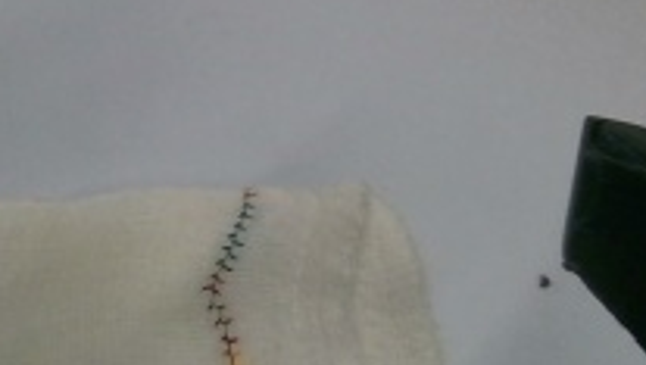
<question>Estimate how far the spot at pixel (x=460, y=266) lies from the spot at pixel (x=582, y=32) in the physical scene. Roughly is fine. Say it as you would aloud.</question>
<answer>Eighty-six millimetres.</answer>
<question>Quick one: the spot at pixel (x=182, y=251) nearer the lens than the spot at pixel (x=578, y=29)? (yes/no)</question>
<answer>Yes.</answer>
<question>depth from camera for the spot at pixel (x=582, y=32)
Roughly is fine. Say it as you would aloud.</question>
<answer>Two hundred millimetres.</answer>
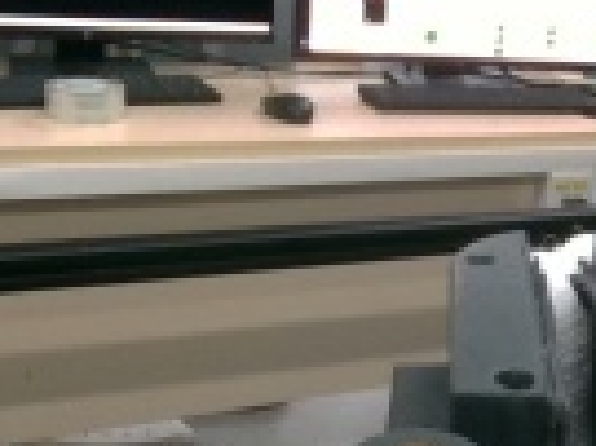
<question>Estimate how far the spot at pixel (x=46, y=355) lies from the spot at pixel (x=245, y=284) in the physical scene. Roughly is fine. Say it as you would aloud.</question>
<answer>Two hundred seventy-five millimetres.</answer>
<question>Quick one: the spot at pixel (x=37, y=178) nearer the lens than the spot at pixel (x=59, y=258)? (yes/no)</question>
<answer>No.</answer>
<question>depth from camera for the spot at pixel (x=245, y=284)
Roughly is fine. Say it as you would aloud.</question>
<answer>One thousand three hundred eighty-one millimetres.</answer>
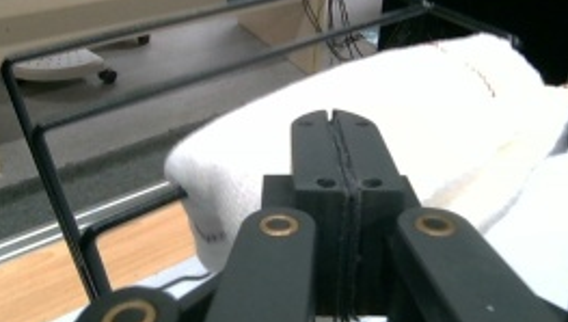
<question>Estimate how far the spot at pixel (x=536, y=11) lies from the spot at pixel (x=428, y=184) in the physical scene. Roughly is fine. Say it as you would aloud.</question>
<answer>One thousand five hundred sixty-two millimetres.</answer>
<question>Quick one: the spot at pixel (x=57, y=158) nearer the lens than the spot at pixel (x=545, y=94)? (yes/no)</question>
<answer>No.</answer>
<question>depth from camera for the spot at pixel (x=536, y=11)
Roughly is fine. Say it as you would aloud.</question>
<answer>One thousand three hundred ninety-eight millimetres.</answer>
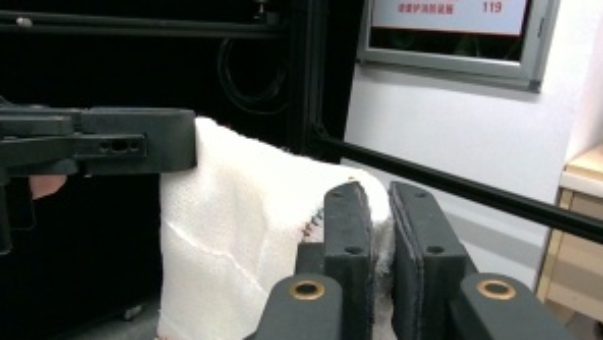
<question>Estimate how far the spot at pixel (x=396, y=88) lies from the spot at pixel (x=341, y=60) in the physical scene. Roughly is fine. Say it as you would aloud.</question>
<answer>Two hundred seventeen millimetres.</answer>
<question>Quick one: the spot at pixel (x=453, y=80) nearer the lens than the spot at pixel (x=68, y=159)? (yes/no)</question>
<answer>No.</answer>
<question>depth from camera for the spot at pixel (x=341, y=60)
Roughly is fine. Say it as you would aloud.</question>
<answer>One thousand five hundred nineteen millimetres.</answer>
